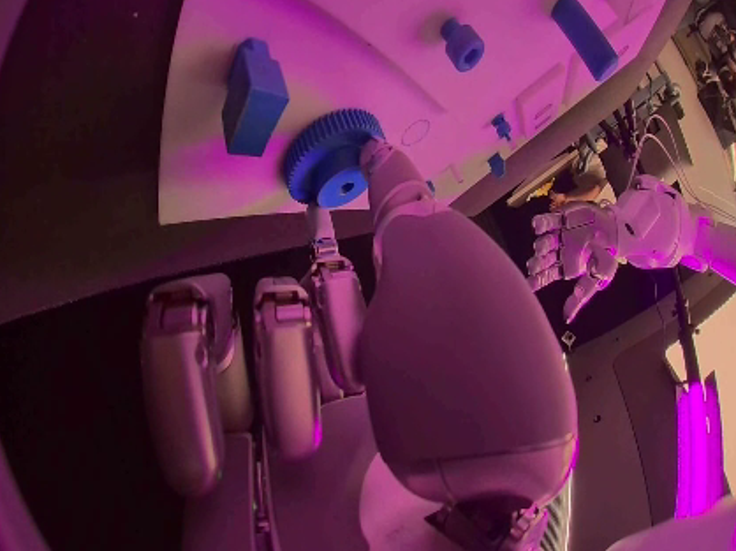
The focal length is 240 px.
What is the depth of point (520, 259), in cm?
225.6
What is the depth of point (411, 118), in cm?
14.0
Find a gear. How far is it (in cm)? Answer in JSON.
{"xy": [333, 157], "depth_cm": 11.2}
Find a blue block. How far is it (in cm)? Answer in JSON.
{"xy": [256, 95], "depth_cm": 5.0}
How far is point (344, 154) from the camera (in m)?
0.113
